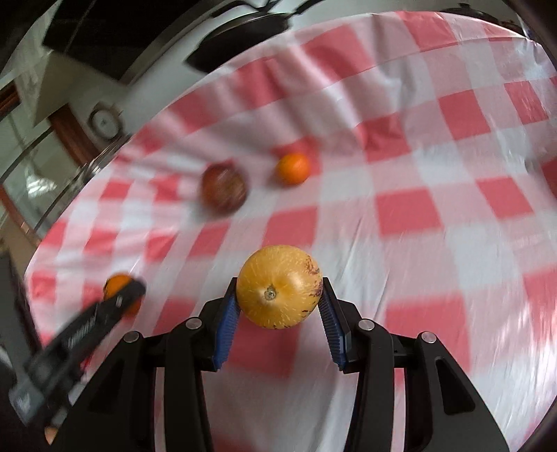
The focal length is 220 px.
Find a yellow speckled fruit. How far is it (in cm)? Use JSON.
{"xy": [279, 286], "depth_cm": 9.3}
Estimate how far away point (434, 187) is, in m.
0.163
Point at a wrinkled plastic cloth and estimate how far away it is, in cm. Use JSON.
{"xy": [422, 120], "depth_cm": 17.8}
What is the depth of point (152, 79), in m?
0.702
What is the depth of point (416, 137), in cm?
19.4
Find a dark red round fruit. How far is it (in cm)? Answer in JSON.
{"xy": [223, 184], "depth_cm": 25.1}
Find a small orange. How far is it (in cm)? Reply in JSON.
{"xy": [295, 167], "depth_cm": 24.3}
